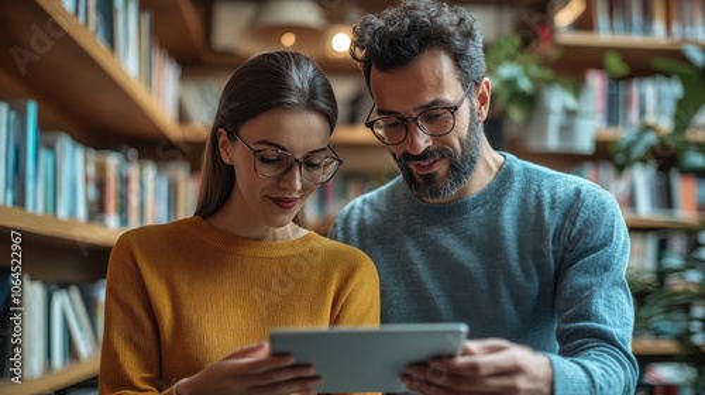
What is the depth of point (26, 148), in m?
1.652
